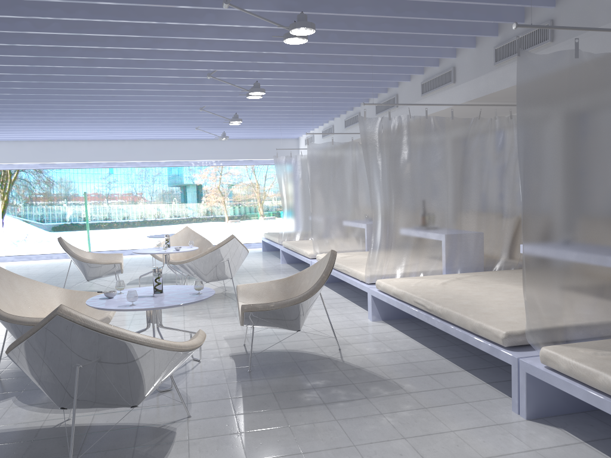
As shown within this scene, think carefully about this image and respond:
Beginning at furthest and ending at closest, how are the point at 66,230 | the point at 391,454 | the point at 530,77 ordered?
the point at 66,230 → the point at 530,77 → the point at 391,454

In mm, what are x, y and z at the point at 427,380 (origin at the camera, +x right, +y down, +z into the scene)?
(754, 938, 3269)

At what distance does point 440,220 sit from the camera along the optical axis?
497cm

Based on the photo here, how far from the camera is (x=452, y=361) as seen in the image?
3.62 metres

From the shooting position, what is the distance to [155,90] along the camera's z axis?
651 cm

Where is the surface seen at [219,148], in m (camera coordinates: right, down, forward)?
(-1.87, -1.76, 11.58)

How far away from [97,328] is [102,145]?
9.71 meters

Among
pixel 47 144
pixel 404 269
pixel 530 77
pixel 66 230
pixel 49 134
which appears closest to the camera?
pixel 530 77

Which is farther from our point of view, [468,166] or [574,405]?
[468,166]

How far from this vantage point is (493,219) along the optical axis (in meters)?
5.10

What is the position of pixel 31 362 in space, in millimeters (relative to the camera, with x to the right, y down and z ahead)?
(-1197, 582, 2310)

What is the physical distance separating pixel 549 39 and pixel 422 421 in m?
2.86

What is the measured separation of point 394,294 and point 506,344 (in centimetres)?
146

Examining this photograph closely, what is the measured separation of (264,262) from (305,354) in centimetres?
563

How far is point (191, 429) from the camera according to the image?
2.69 metres

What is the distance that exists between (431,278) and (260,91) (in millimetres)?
2545

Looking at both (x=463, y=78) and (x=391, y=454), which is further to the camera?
(x=463, y=78)

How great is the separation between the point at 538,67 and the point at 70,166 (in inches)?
408

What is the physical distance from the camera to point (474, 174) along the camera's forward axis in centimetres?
505

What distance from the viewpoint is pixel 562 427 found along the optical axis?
8.43ft

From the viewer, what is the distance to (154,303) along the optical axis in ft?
10.7

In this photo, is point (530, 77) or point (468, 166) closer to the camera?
point (530, 77)

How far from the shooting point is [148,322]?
11.5 feet
